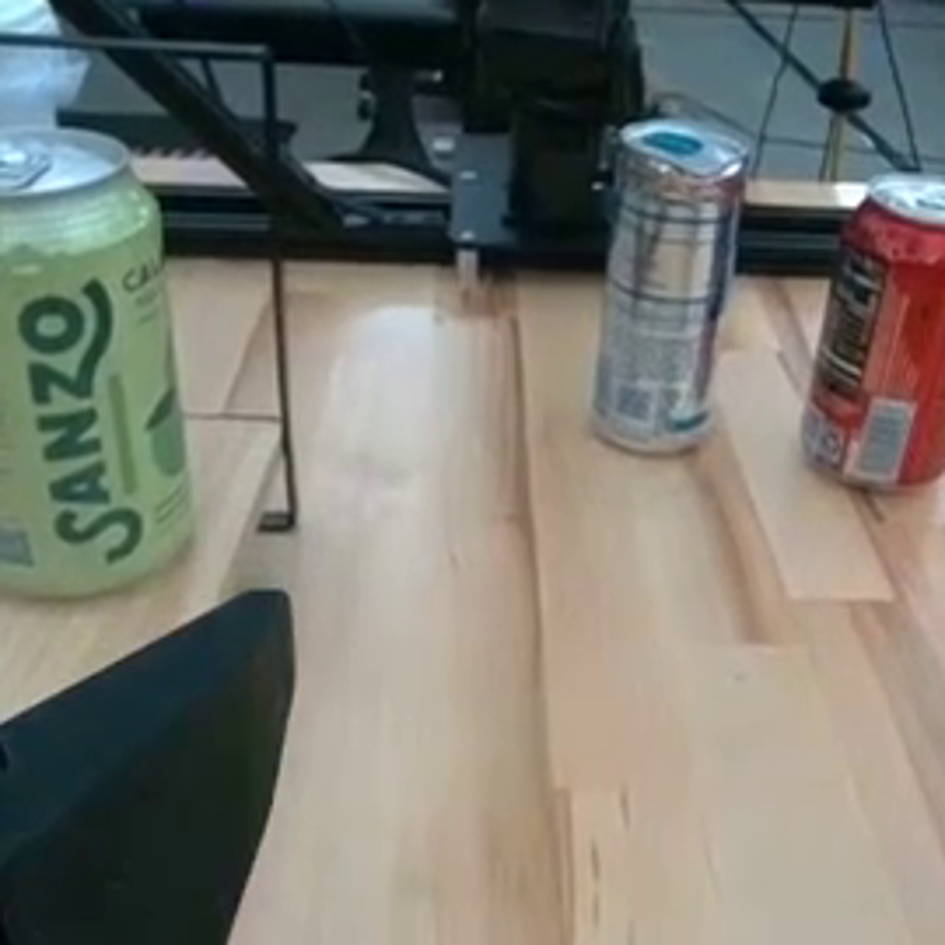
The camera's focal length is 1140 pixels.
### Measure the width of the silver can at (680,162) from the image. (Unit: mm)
Approximately 51 mm

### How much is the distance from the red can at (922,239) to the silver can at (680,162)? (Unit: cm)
Approximately 9.7 cm

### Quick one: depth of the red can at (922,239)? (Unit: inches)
Approximately 16.9 in

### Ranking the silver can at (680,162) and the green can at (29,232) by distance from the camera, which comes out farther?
The silver can

